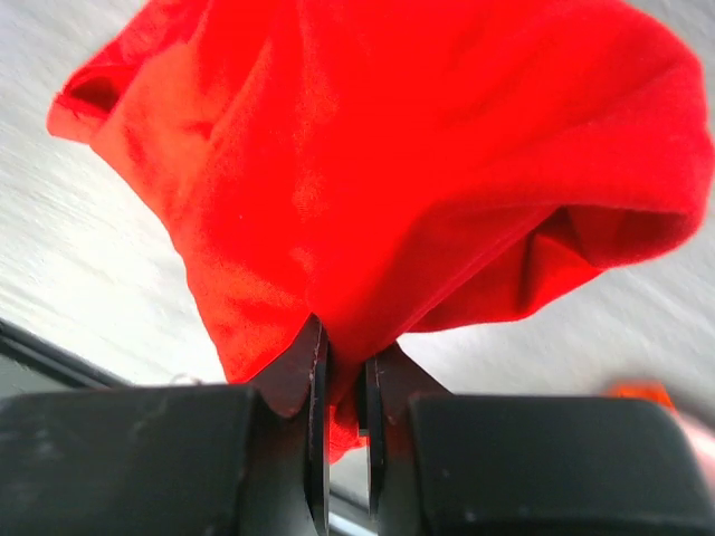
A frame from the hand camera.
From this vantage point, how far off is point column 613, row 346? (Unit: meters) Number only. 0.274
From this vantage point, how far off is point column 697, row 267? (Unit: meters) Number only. 0.241
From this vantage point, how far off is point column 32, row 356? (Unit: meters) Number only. 0.358
